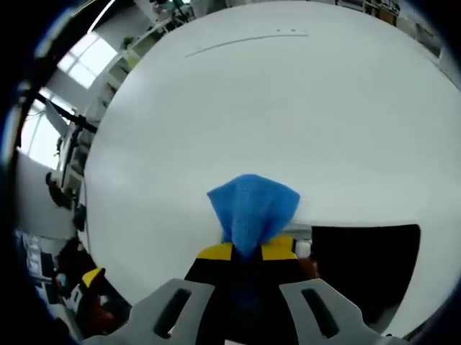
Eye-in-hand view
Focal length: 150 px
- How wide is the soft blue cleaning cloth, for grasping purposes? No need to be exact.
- 2 in
